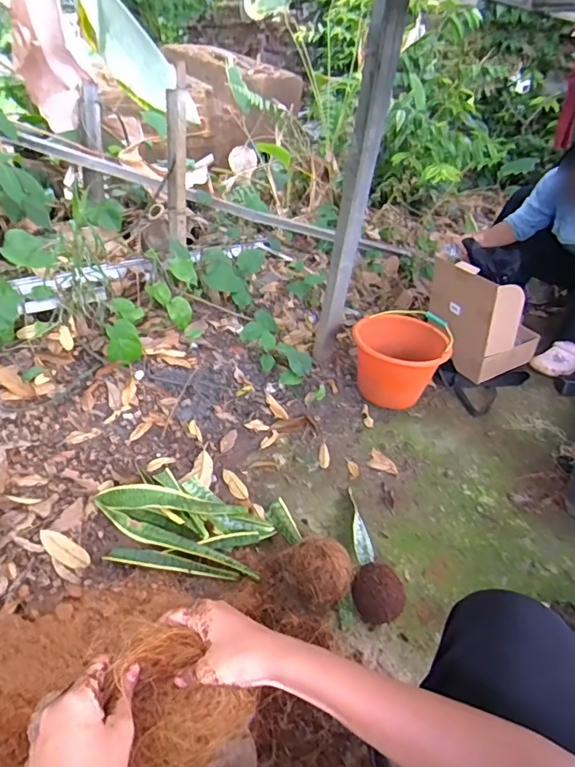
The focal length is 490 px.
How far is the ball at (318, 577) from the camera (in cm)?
92.9
